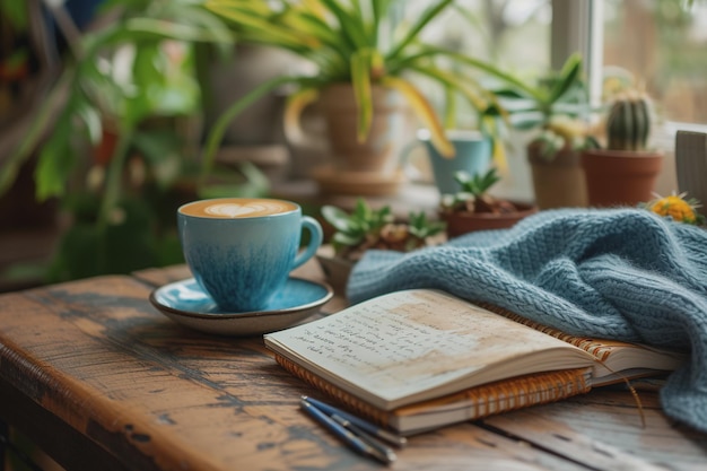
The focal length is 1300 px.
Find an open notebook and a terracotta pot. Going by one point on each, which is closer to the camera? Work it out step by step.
Open notebook: at (451, 360), depth ≈ 91.2 cm
Terracotta pot: at (485, 219), depth ≈ 123.1 cm
Compare the depths: 91.2 < 123.1
Closer to the camera: open notebook
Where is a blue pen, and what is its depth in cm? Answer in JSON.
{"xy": [357, 421], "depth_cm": 88.0}
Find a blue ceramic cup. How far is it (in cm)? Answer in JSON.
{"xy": [244, 247], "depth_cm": 105.5}
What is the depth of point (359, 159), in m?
1.66
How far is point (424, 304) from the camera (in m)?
1.03
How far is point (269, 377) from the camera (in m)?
0.98
